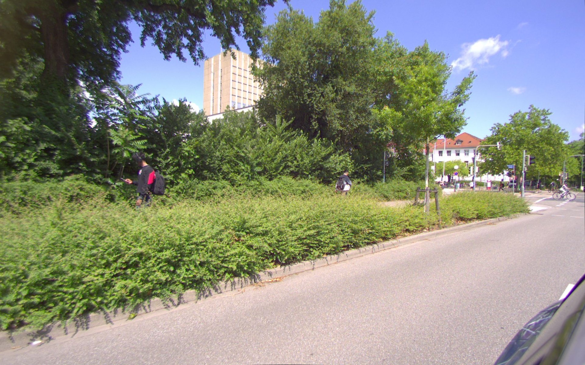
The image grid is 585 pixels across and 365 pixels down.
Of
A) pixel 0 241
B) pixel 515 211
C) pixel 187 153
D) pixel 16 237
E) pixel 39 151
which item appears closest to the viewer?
pixel 16 237

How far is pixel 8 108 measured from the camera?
9.27 m

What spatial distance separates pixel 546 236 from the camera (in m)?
8.29

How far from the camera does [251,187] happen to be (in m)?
12.1

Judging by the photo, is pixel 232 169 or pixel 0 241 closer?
pixel 0 241

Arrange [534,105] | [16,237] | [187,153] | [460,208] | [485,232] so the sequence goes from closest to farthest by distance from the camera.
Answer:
[16,237] < [485,232] < [460,208] < [187,153] < [534,105]

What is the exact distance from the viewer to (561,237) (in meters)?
8.26

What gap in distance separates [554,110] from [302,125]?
45.2m

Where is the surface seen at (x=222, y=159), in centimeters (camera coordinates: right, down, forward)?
(-278, -78, 1269)

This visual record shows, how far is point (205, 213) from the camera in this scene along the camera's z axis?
472 cm

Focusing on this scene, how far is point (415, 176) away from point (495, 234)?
659 inches

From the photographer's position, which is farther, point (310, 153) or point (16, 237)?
point (310, 153)

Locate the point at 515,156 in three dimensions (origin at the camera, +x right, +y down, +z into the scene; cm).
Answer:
(3169, -306, 4222)

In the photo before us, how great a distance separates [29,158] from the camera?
316 inches

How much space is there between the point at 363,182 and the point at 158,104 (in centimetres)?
1149

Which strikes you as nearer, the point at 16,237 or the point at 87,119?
the point at 16,237

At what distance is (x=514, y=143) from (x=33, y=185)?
2119 inches

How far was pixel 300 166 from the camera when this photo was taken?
590 inches

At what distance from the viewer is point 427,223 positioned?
8.50 m

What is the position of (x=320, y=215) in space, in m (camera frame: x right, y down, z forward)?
(0.57, 0.62, 5.28)

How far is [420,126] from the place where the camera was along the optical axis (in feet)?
31.0

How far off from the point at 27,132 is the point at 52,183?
1595mm

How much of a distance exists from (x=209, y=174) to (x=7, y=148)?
5632 millimetres
